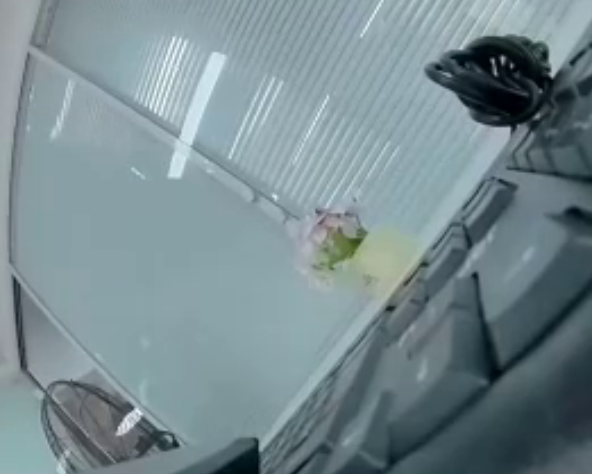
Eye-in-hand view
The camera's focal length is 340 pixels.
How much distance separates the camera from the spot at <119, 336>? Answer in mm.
1178 mm, roughly.
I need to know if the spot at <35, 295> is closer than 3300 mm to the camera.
yes
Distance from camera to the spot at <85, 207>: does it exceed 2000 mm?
no
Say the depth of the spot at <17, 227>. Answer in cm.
Estimated at 134.8 cm.
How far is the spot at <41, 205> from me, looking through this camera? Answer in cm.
122.1 cm or so.
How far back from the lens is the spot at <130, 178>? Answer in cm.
Around 98.6 cm.
